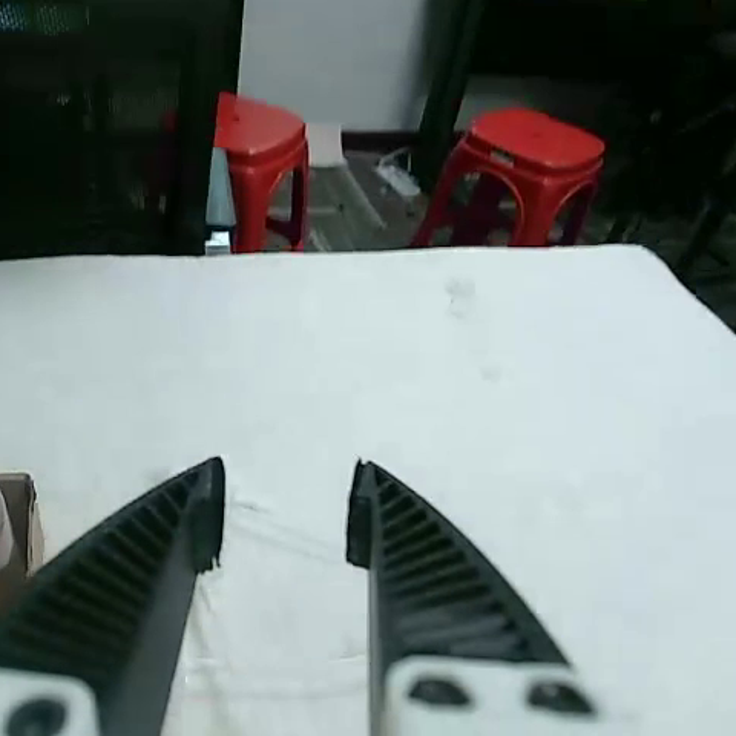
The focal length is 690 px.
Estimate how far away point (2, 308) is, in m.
0.447
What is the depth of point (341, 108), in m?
2.194
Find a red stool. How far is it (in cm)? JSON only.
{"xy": [525, 154], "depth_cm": 148.7}
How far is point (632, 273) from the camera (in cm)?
55.6
